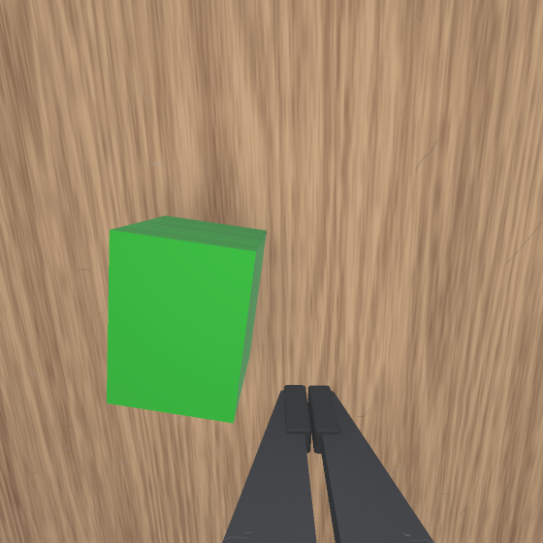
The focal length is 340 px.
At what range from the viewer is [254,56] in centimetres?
16.6

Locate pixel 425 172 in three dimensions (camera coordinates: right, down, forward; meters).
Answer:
(0.079, -0.051, 0.174)

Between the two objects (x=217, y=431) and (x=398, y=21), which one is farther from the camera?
(x=217, y=431)

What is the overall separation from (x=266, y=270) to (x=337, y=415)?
11.0 cm

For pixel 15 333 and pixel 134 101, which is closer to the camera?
pixel 134 101

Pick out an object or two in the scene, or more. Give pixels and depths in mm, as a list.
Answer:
- block (181, 315): 137 mm

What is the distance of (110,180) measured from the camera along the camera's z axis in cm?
18.4

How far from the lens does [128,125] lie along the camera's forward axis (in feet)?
0.580

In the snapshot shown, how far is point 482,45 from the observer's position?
0.159 meters

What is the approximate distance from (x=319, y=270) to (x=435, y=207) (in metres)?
0.069

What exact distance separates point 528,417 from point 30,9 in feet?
1.153

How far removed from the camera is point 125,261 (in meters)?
0.132

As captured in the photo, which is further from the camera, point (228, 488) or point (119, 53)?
point (228, 488)

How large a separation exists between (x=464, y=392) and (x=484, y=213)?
0.106 m

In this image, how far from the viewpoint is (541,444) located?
210mm

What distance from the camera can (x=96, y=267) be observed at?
197 mm

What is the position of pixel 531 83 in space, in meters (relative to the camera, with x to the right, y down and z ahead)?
(0.124, -0.089, 0.162)

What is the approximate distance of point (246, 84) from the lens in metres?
0.169
